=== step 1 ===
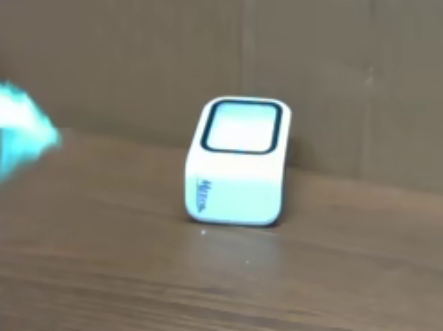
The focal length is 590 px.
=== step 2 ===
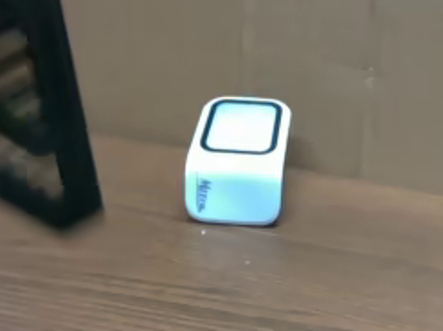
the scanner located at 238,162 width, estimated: 9.1 cm
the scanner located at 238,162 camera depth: 52.7 cm
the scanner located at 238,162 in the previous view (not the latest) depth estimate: 52.8 cm
